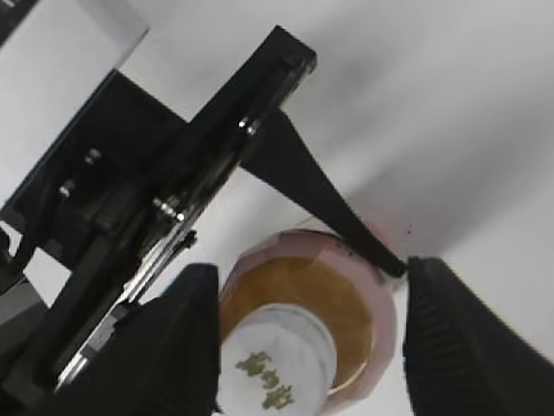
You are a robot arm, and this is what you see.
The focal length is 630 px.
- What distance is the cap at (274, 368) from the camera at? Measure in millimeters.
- 164 mm.
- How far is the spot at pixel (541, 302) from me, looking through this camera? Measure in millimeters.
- 352 mm.
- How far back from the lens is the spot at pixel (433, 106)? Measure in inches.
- 14.4 in.
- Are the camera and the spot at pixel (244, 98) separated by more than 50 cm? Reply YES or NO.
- NO.
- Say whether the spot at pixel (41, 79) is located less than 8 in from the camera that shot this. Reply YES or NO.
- YES.
